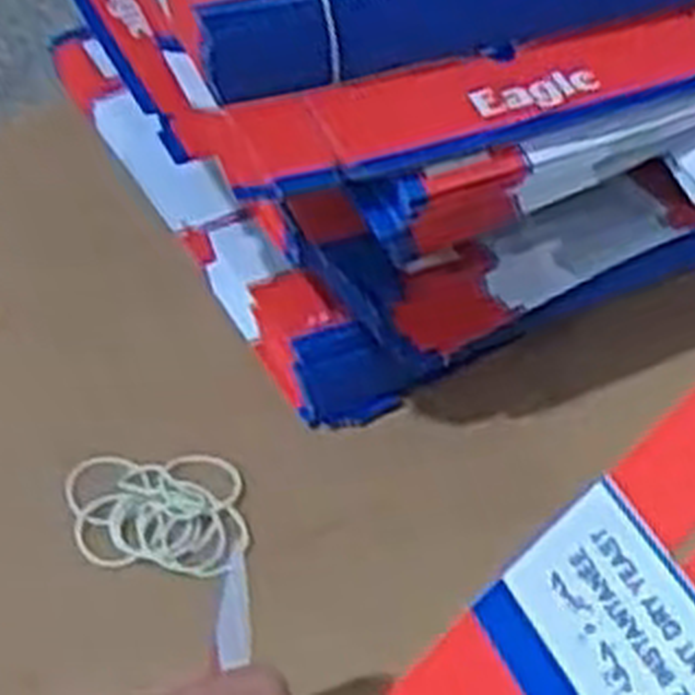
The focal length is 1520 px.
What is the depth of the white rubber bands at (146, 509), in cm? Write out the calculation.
Endpoints: (63, 495), (244, 495)
True size ≈ 7.6 cm
Apparent size = 244 - 63 = 181 px
Depth = focal length * true size / apparent size = 1520 * 7.6 / 181 = 63.8 cm
